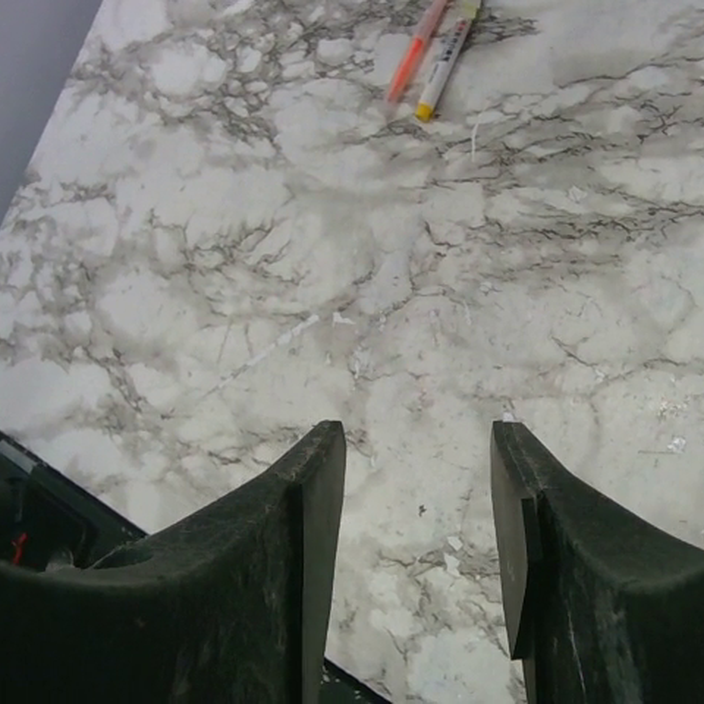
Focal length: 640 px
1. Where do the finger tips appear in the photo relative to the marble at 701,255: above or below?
below
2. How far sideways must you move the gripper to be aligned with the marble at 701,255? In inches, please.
right: 5.0 inches
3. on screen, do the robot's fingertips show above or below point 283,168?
below
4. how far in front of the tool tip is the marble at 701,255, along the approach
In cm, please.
14.3 centimetres
